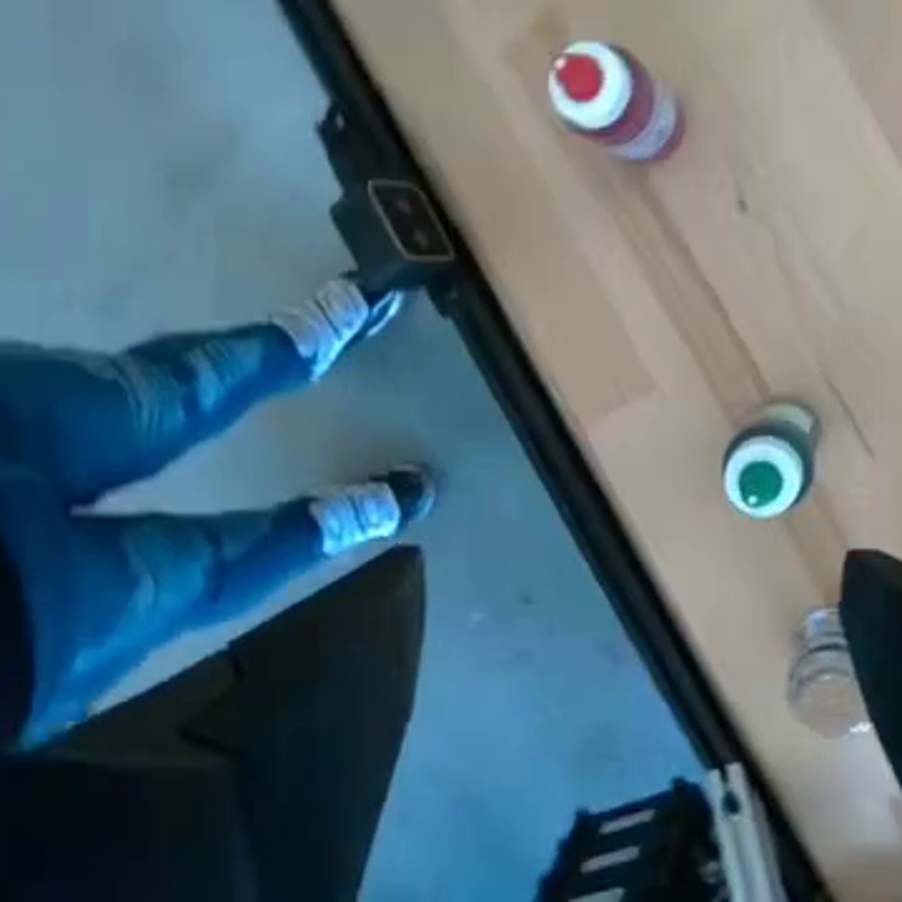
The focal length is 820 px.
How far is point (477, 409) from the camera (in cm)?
136.4
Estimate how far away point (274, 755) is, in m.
0.063
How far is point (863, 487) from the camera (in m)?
0.376
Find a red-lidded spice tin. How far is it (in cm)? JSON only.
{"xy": [615, 103], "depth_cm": 28.9}
